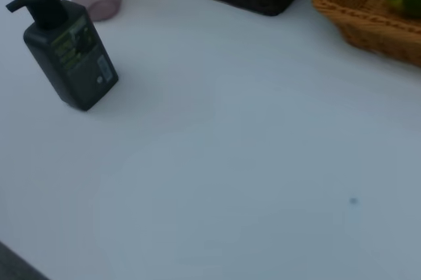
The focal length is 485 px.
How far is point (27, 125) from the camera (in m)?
0.552
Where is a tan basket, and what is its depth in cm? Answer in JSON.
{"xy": [403, 40], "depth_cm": 48.4}
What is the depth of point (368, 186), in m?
0.459
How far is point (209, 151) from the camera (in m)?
0.503
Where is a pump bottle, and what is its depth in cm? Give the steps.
Pixel: (67, 55)
Edges: (36, 60), (95, 29)
Size in the image = √((95 − 36)² + (60 − 29)²) = 67 px
True size ≈ 6.6 cm
Distance = focal length × true size ÷ size in the image = 485 × 6.6 ÷ 67 = 47.8 cm
